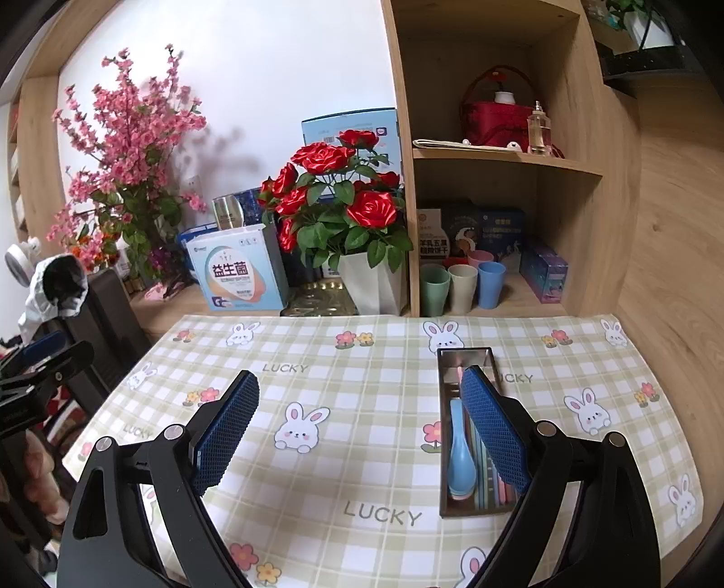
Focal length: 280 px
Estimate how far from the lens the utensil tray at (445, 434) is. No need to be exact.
Approximately 32 cm.
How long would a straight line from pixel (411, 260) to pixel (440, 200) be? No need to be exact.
Approximately 34 cm.
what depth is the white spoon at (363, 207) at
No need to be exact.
I can't spot any white spoon.
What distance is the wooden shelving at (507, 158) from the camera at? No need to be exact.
Approximately 40 cm.
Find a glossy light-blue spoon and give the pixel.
(462, 457)
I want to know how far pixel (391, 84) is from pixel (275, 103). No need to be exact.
Approximately 37 cm.
